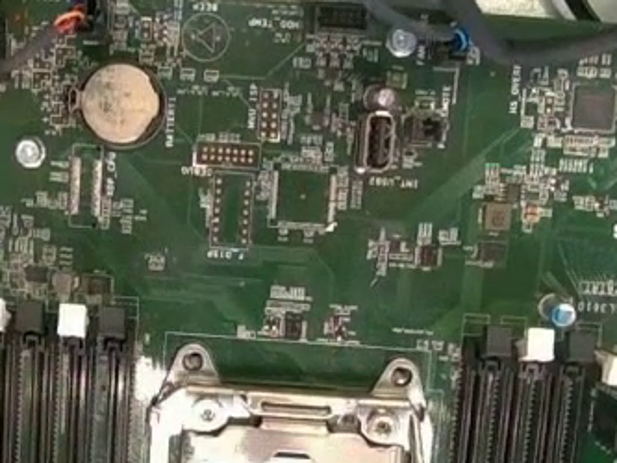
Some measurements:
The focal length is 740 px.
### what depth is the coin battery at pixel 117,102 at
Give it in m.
0.184 m.

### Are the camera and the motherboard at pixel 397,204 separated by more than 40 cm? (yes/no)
No

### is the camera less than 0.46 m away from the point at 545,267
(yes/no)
Yes

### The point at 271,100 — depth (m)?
Maybe 0.193 m.

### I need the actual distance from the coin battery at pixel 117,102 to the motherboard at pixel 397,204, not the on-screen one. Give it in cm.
Just about 7.8 cm.

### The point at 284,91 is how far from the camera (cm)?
19.3 cm or so.

